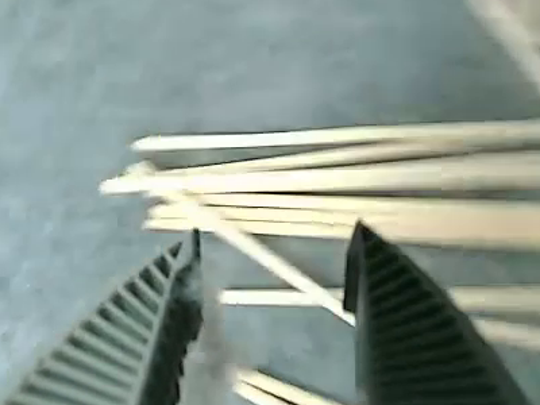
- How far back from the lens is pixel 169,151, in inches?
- Roughly 9.8 inches.
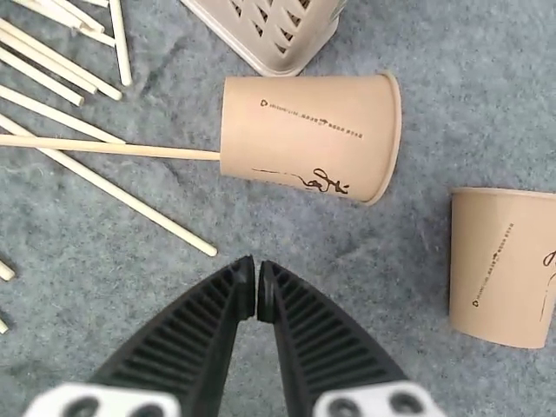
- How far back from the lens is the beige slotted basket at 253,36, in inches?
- Roughly 8.9 inches.
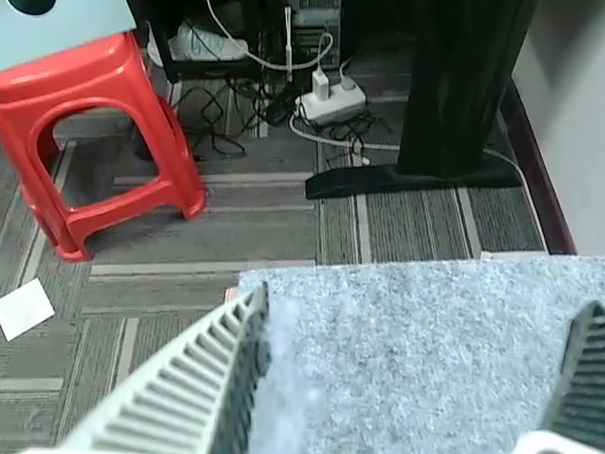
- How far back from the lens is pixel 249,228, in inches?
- Roughly 42.7 inches.
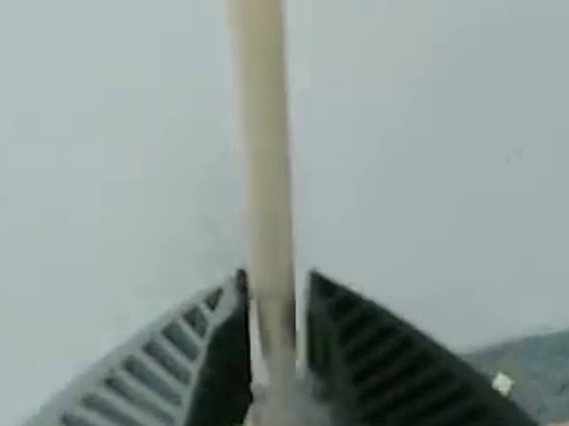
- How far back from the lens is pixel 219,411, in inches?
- Roughly 4.2 inches.
